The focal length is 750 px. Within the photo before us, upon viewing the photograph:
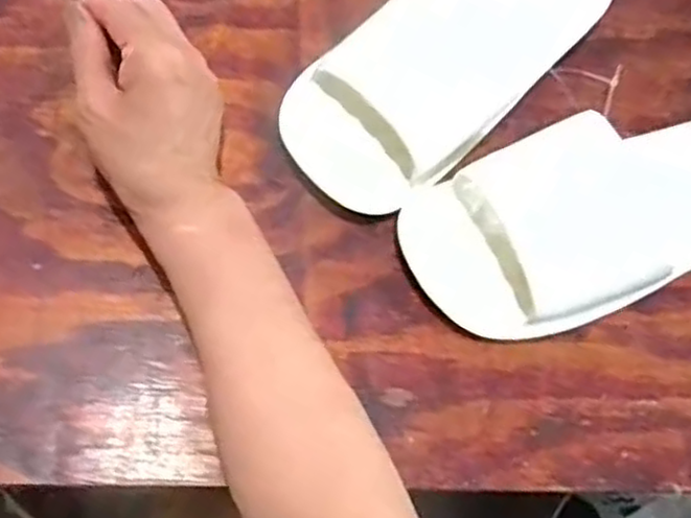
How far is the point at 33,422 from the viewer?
0.349 metres

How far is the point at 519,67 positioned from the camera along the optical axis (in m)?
0.468

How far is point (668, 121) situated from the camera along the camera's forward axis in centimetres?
49.9

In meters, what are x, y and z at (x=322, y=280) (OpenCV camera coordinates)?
(-0.015, 0.013, 0.412)

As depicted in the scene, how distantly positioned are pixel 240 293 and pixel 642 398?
22.6cm

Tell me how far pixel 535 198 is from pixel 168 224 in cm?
20.0

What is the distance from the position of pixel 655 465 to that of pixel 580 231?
0.420 ft

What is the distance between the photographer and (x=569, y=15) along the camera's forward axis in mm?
491

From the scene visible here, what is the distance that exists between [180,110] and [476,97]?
17.8cm

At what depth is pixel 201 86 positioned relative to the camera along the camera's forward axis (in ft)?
1.186

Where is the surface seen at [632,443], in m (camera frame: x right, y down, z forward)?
(0.147, 0.098, 0.412)

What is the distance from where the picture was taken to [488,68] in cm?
45.8

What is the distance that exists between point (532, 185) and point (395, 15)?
0.423ft

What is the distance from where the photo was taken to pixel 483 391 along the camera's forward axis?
1.339 feet

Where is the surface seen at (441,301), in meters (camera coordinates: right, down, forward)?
(0.049, 0.024, 0.417)

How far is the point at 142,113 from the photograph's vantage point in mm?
348

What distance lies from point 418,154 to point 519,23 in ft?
0.383

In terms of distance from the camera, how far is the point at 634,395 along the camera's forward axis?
42.2 centimetres
